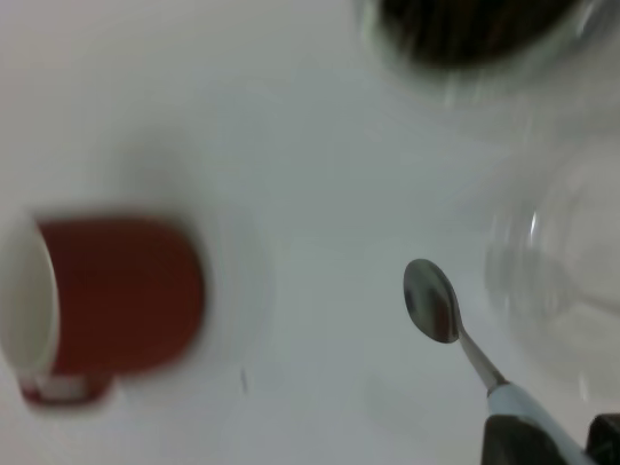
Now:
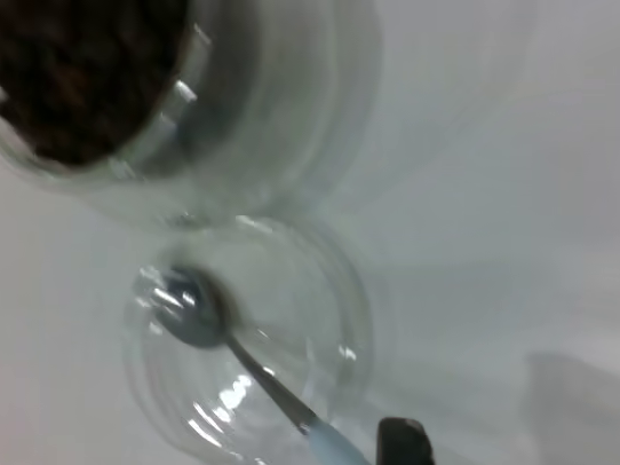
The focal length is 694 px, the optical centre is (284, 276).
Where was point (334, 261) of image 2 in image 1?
out of view
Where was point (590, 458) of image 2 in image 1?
out of view
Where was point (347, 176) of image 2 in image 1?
out of view
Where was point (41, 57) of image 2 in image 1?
out of view
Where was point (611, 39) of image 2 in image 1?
out of view
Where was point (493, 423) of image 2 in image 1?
out of view
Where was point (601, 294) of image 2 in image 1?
out of view
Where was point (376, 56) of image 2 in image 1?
out of view
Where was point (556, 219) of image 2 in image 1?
out of view
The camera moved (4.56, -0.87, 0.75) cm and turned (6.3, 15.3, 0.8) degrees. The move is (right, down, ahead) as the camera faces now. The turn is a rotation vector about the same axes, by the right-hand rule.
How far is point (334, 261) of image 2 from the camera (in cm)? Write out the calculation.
In image 1: out of view, so can't triangulate
Estimated depth ≈ 23.7 cm
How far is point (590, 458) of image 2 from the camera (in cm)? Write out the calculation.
In image 1: out of view, so can't triangulate
Estimated depth ≈ 19.8 cm
